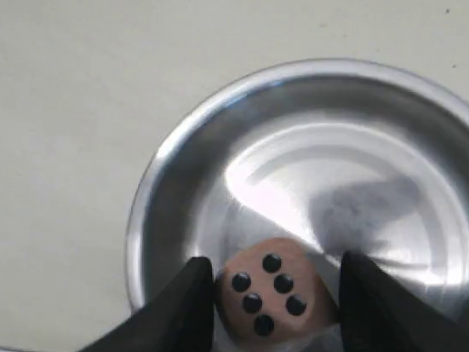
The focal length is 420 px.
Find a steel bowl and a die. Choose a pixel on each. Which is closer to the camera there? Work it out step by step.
Steel bowl: at (337, 155), depth ≈ 21.8 cm
Die: at (272, 298), depth ≈ 11.3 cm
Compare the depths: 11.3 < 21.8
Answer: die
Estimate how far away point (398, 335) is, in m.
0.073
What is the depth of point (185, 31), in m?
0.240
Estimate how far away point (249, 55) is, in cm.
23.2
